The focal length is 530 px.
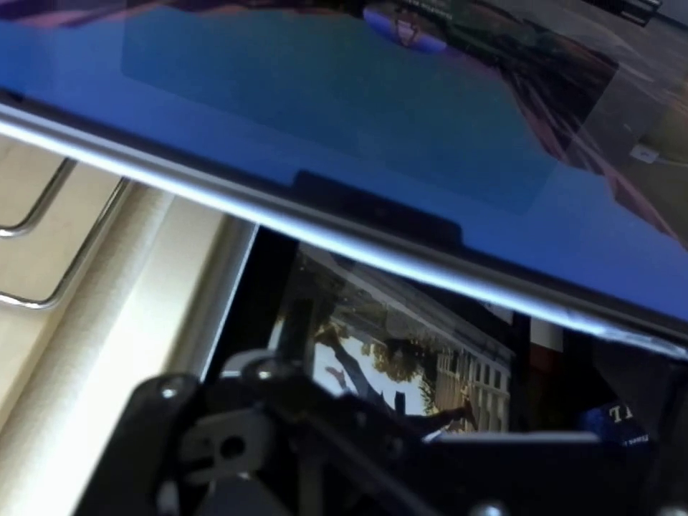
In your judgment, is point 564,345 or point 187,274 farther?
point 564,345

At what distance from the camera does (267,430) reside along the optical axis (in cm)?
11.0

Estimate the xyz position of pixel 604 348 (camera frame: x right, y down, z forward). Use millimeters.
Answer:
(76, 27, 152)

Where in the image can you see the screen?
(337, 121)

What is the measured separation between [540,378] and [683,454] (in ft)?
1.150

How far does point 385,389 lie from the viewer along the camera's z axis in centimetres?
25.1

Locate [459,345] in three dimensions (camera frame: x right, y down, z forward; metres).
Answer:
(0.065, 0.049, 0.296)

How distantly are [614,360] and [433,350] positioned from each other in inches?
5.49

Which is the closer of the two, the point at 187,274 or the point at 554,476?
the point at 554,476

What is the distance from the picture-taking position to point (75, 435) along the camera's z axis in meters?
0.130

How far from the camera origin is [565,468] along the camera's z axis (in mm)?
88

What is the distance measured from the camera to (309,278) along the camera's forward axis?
0.243 meters

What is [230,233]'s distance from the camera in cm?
17.3

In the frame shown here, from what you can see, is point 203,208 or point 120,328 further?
point 203,208

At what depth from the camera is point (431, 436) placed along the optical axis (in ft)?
0.857

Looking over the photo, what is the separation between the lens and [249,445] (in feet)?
0.378

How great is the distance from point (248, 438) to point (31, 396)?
0.974 feet

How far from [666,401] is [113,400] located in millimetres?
135
